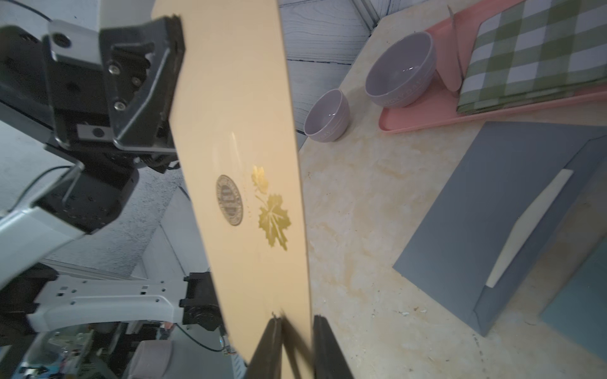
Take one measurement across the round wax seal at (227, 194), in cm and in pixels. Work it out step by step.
Actual size ≈ 2.6 cm
Edges: (221, 175), (237, 225)
Apparent size = √((237 - 221)² + (225 - 175)²) = 52 px
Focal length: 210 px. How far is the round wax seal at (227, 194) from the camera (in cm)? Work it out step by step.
Distance = focal length · actual size / apparent size = 210 · 2.6 / 52 = 10.5 cm
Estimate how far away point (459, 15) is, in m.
0.36
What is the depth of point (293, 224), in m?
0.08
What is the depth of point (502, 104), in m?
0.26
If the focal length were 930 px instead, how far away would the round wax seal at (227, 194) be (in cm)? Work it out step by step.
Distance = focal length · actual size / apparent size = 930 · 2.6 / 52 = 46.5 cm
